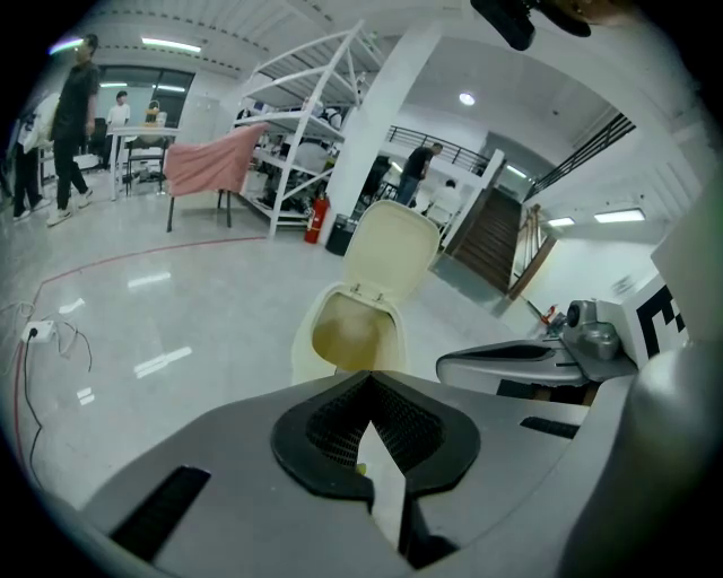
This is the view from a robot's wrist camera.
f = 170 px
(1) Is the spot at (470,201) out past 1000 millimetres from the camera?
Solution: yes
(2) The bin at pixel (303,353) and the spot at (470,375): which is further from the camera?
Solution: the bin at pixel (303,353)
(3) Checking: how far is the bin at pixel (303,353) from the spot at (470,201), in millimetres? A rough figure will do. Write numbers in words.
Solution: three thousand one hundred millimetres
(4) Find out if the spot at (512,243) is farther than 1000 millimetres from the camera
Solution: yes
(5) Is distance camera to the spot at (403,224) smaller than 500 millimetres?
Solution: yes
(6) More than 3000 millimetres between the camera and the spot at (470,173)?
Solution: yes
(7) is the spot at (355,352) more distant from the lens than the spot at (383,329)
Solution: yes
